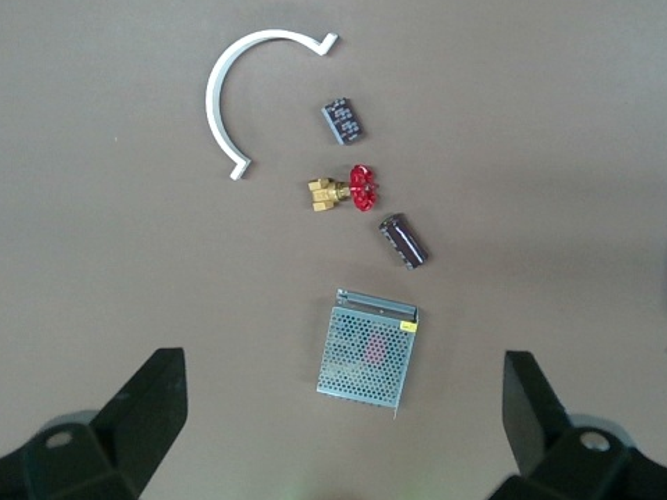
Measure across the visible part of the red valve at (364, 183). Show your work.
Real size: about 4.9 cm
Edge pixels: (364, 165), (364, 210)
Apparent size = 210 - 165 = 45 px
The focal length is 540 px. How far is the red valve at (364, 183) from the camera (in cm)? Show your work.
Distance = focal length * real size / apparent size = 540 * 4.9 / 45 = 58.8 cm
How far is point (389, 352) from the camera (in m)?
0.628
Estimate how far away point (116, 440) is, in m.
0.114
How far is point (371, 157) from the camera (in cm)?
62.6
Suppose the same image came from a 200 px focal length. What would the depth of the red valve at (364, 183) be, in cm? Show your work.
Distance = focal length * real size / apparent size = 200 * 4.9 / 45 = 21.8 cm
